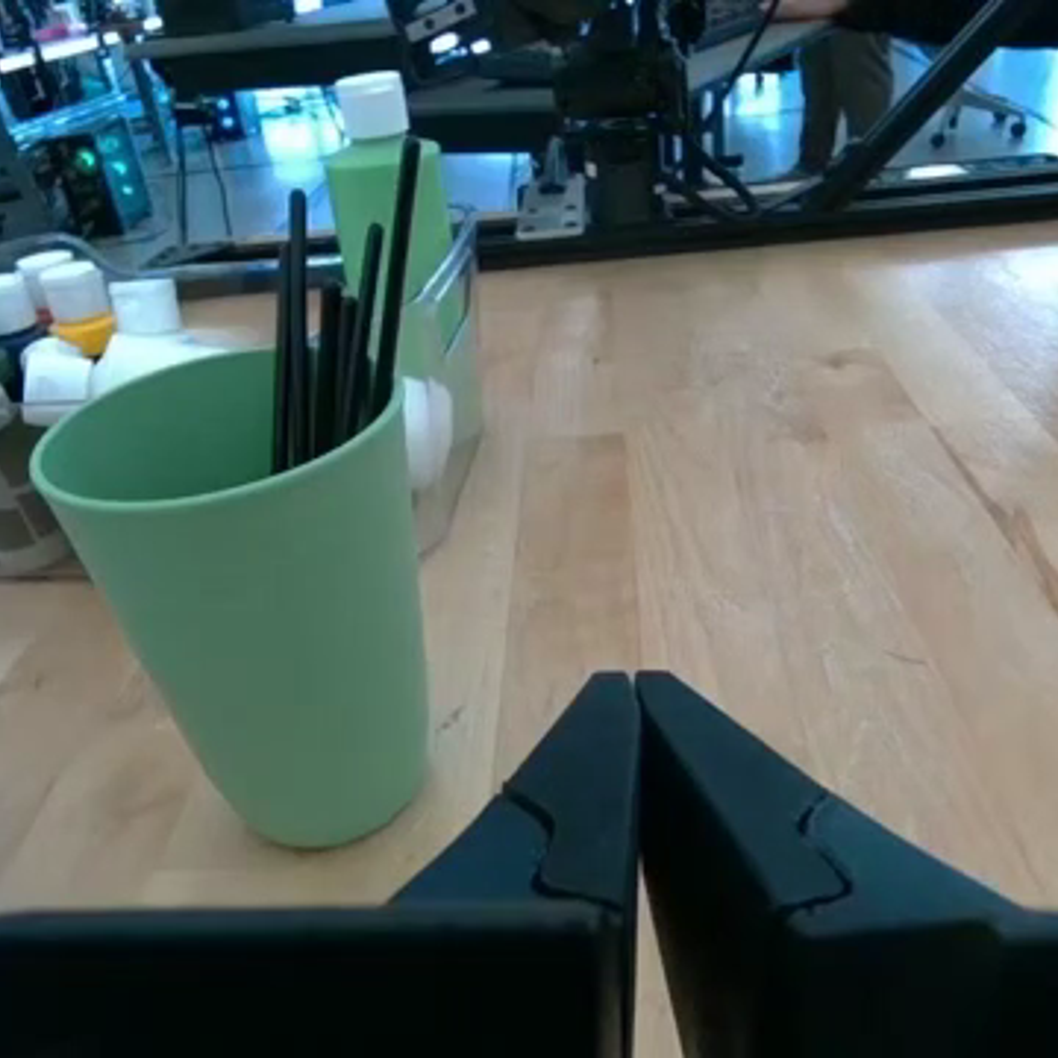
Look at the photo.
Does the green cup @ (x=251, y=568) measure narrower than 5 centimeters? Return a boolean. False
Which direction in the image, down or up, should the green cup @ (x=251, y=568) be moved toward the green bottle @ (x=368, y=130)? Up.
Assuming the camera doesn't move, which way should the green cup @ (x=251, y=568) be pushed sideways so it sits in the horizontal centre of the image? Right.
